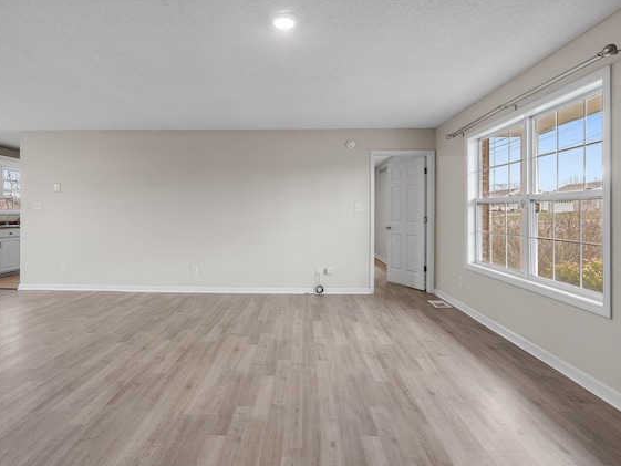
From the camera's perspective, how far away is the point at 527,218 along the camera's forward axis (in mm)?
3169

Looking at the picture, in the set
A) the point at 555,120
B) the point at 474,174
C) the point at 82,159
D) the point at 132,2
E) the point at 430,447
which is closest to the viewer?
the point at 430,447

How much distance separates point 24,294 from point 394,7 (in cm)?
566

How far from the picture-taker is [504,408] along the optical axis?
2.10 meters

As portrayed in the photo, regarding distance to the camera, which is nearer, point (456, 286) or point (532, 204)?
point (532, 204)

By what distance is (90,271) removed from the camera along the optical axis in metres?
5.10

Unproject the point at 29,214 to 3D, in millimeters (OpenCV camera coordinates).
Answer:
(-4199, -282, 5054)

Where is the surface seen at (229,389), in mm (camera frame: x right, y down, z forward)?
(-526, 1009, 2256)

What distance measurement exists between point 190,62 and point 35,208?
396 centimetres

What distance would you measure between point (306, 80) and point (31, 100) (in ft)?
9.95

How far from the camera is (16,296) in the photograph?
468 cm

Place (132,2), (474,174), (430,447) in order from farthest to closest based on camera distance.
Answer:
1. (474,174)
2. (132,2)
3. (430,447)

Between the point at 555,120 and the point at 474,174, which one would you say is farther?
the point at 474,174

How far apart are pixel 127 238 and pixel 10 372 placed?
2899 mm

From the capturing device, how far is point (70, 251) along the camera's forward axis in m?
5.08

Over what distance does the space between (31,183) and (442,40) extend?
225 inches

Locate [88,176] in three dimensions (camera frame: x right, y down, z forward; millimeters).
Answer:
(-3302, -838, 5063)

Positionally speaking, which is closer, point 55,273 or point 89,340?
point 89,340

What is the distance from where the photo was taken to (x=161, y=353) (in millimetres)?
2808

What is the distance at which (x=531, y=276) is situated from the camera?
10.4 feet

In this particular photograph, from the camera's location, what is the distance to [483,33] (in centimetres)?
248

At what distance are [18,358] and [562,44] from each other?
4.73m

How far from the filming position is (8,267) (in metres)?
6.05
